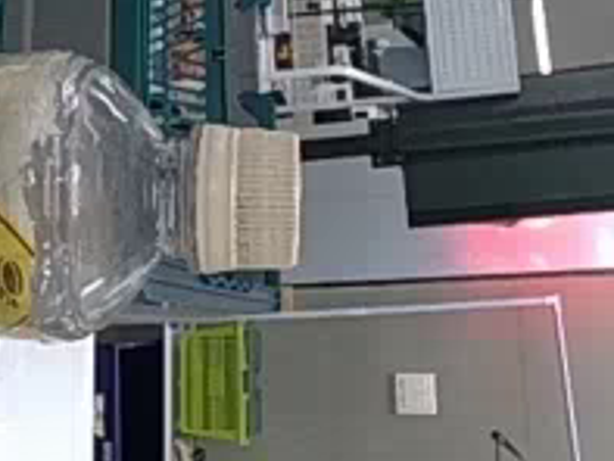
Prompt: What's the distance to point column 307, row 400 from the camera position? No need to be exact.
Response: 225 centimeters

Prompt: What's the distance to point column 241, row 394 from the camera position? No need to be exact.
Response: 196 centimeters

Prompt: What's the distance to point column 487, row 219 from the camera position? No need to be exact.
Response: 163 centimeters

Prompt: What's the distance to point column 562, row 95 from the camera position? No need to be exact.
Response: 156 centimeters

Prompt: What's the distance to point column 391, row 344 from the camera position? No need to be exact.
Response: 223 centimeters

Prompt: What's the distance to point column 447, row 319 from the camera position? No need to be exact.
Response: 222 centimeters

